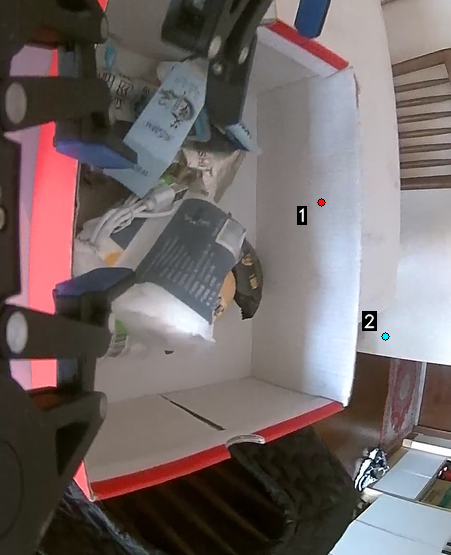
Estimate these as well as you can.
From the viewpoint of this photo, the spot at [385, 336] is 1.260m away.
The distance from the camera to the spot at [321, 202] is 0.299m.
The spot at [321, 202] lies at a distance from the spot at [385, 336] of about 1.107m.
